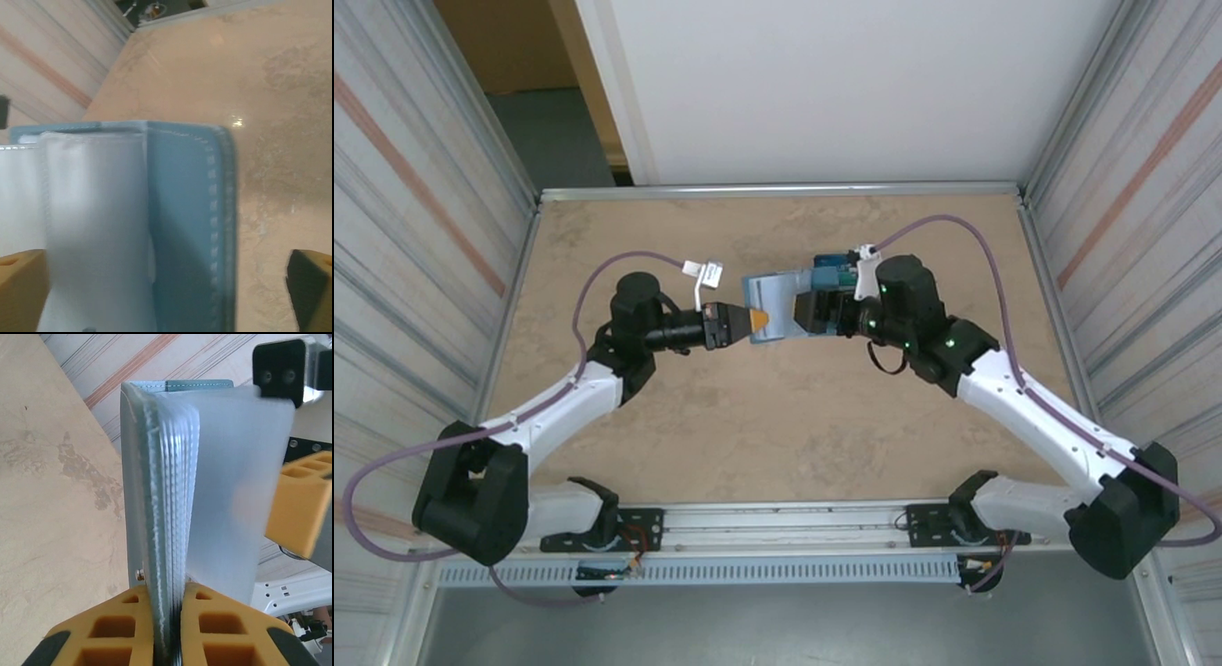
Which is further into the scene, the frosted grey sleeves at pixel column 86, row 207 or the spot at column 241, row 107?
I'd go with the spot at column 241, row 107.
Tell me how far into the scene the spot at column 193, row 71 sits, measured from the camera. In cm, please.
53.6 centimetres or so.
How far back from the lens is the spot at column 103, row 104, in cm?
Close to 68.3 centimetres.
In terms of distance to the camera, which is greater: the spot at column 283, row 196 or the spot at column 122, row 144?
The spot at column 283, row 196 is the farther one.
